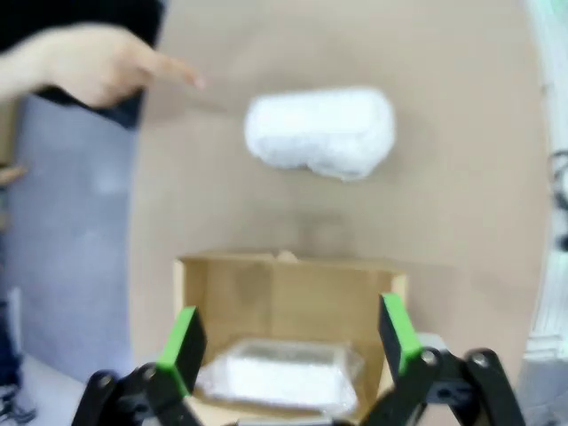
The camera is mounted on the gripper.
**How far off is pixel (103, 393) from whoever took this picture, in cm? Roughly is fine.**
approx. 8 centimeters

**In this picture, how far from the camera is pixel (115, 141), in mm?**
approx. 1503 millimeters

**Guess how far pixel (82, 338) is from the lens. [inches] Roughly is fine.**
approx. 62 inches

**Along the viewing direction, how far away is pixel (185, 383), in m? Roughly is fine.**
approx. 0.11 meters

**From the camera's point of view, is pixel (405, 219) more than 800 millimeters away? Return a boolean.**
false

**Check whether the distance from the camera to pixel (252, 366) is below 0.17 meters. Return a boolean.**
false

